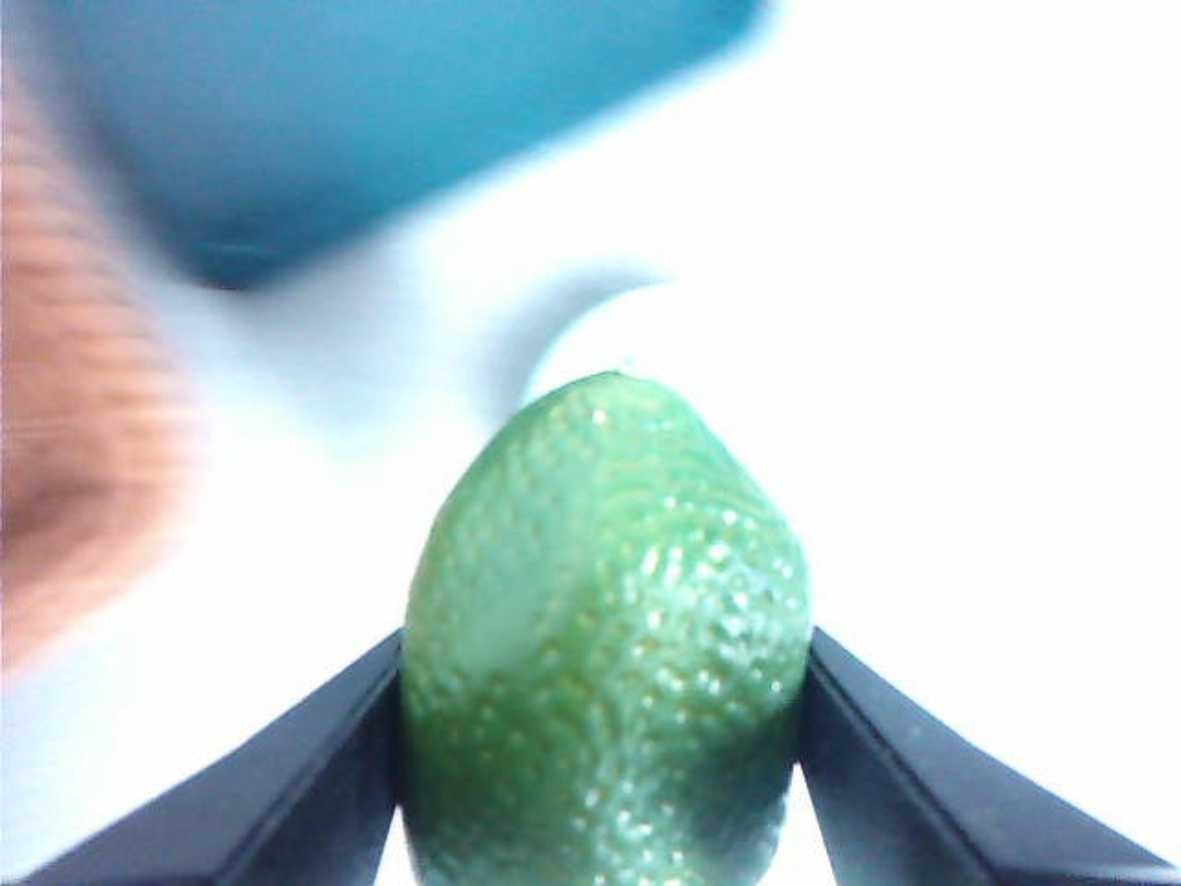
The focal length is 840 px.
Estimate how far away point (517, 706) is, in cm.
8.6
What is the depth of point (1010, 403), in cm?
39.4
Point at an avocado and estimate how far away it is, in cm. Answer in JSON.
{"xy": [609, 646], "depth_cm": 8.5}
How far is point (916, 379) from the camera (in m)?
0.38
